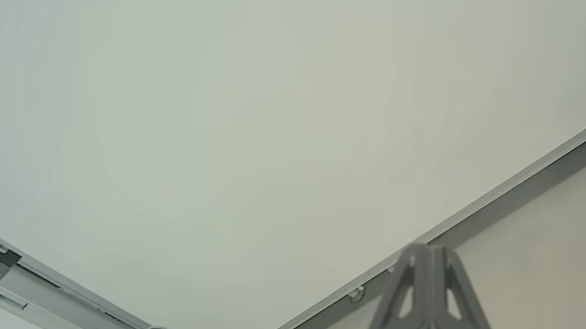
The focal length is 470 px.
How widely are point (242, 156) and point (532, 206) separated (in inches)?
18.42

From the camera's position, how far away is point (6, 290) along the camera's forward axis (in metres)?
0.737

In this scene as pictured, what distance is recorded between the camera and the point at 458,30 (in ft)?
1.926

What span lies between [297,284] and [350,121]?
1.072ft

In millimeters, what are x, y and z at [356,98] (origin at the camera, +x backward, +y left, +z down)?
(-649, -87, -90)

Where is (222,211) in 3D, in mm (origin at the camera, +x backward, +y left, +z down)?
(-763, 106, 76)

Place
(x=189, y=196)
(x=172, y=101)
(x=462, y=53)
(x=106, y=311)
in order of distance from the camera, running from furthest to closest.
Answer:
(x=106, y=311) → (x=189, y=196) → (x=172, y=101) → (x=462, y=53)

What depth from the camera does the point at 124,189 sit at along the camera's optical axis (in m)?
0.757

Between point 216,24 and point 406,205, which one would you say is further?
point 406,205

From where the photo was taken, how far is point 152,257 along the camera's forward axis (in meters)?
0.821

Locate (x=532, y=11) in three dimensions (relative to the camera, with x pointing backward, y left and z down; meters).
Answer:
(-0.562, -0.302, -0.199)

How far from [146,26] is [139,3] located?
0.027m

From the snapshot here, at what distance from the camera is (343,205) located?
73.7 cm

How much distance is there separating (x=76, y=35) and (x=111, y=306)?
0.470m

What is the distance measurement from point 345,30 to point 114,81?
0.302m

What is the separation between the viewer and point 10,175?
2.483ft

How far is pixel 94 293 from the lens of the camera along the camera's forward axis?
868mm

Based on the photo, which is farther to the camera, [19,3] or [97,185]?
[97,185]

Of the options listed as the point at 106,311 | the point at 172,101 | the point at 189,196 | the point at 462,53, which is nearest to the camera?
the point at 462,53

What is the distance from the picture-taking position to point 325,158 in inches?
27.52

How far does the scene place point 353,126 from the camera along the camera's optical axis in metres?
0.669

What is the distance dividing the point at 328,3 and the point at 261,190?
291 mm
